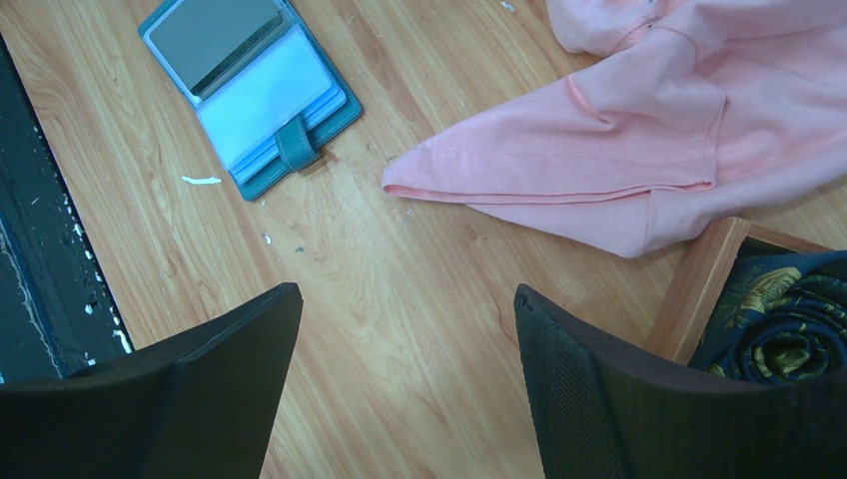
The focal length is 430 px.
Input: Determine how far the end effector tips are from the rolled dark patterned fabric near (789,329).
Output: About 16.5cm from the rolled dark patterned fabric near (789,329).
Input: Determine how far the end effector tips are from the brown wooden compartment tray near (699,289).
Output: About 14.1cm from the brown wooden compartment tray near (699,289).
